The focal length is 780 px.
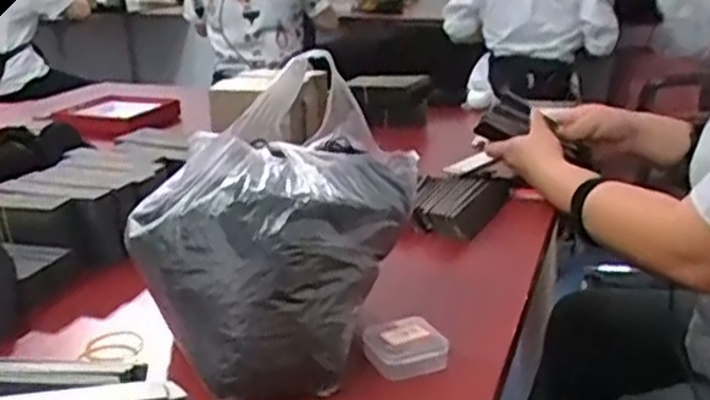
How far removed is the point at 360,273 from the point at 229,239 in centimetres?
11.5

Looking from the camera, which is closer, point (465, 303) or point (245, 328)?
point (245, 328)

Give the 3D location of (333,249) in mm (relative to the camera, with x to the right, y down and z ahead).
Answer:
(-16, 37, 586)

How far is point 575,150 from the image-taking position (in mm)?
1196

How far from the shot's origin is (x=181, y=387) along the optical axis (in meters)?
0.55

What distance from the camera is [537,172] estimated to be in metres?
1.11

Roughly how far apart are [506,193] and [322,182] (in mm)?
552

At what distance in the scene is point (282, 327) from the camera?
554mm

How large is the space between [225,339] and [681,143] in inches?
35.75

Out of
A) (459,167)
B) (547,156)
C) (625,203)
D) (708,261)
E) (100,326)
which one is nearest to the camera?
(100,326)

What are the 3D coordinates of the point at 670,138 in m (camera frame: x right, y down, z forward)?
(0.487, -0.095, 1.209)

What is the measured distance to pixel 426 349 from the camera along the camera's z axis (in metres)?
0.61

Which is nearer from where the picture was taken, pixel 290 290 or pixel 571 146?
pixel 290 290

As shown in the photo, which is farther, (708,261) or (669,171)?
(669,171)

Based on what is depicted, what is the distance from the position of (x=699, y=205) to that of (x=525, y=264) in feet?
0.61

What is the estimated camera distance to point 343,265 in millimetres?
595

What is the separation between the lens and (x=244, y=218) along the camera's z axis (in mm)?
552

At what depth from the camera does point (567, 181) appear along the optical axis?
1052 mm

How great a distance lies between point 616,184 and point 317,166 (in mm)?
407

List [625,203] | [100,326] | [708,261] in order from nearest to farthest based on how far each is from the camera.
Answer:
[100,326] < [708,261] < [625,203]

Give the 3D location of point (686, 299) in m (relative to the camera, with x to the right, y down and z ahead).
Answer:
(0.425, 0.128, 1.003)

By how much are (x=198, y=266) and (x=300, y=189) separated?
0.10m

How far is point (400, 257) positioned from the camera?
0.89 meters
